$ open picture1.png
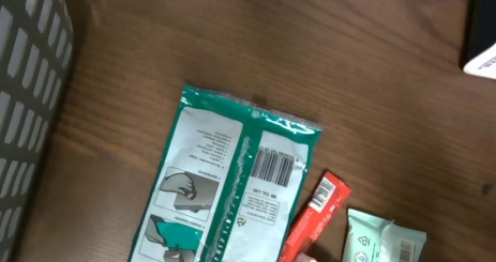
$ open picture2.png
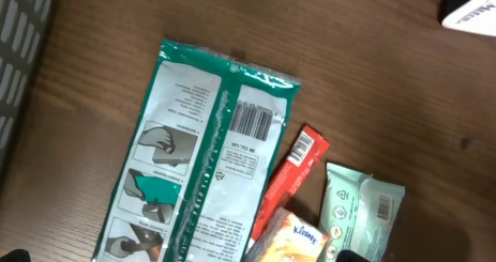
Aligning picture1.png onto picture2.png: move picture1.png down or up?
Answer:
Up.
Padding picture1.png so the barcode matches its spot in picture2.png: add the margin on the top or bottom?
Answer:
Bottom.
